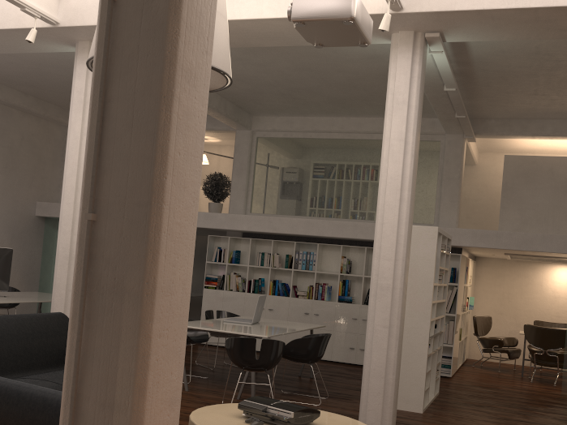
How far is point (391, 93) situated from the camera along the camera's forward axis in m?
9.23

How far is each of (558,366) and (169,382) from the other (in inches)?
528

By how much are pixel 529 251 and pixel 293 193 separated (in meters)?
5.31

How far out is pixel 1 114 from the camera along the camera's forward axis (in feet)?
52.8

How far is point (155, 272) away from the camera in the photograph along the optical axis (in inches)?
117

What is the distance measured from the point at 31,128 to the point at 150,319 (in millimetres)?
15342

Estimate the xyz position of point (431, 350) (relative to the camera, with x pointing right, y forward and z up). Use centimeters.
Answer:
(226, 1096, -211)

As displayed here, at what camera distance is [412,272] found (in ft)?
34.6

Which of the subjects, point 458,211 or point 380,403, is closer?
point 380,403

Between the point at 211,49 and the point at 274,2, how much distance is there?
5.99 metres

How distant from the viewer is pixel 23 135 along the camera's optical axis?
16.9 metres

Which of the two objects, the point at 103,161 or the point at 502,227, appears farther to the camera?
the point at 502,227

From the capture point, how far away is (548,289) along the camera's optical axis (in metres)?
18.0

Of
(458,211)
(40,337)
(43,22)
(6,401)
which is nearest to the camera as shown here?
(6,401)

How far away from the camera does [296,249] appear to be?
1568 cm

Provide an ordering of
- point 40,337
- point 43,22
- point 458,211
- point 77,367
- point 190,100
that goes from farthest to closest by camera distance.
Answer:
point 458,211 → point 43,22 → point 40,337 → point 190,100 → point 77,367

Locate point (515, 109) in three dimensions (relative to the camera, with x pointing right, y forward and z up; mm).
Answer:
(4432, 14054, 1969)

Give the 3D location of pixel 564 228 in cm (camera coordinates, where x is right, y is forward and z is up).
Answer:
(572, 1490, -33)

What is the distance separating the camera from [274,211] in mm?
16515

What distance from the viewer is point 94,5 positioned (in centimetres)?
990

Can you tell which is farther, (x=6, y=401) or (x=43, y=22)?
(x=43, y=22)

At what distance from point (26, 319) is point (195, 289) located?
1312 centimetres

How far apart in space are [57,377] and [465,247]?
946cm
